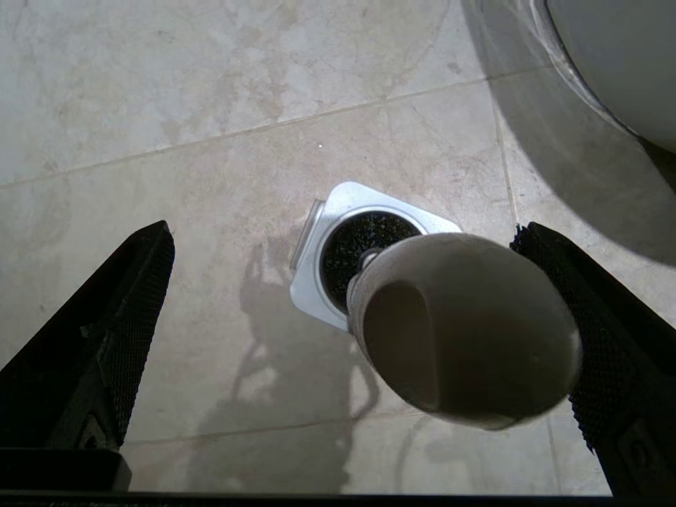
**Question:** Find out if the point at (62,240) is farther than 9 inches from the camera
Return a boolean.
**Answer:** true

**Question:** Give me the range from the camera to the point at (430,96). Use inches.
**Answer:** 17.5 inches

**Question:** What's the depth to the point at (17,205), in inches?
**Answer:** 19.3 inches

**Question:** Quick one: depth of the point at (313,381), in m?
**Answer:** 0.457 metres

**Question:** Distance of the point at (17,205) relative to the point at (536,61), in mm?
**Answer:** 563 millimetres

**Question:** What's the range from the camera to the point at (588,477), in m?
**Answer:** 0.432 metres

